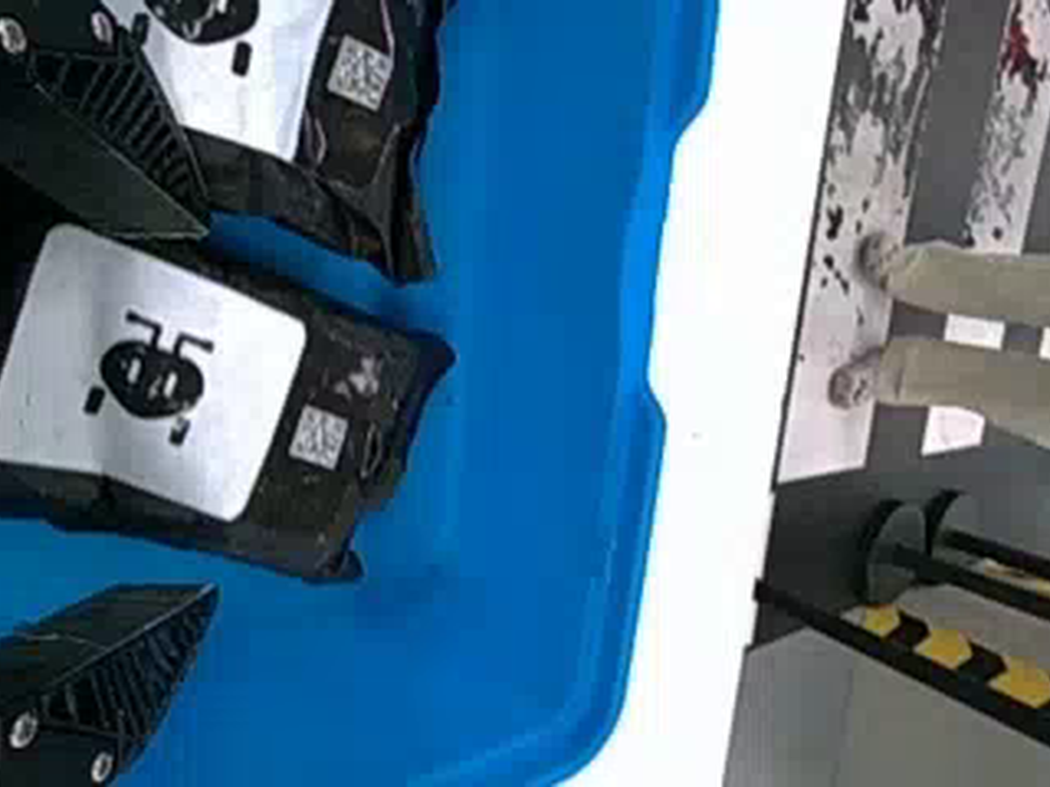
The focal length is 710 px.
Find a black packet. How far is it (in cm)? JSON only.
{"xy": [152, 398], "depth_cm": 17.8}
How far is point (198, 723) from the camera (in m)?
0.203
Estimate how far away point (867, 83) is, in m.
1.620
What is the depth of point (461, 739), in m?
0.215
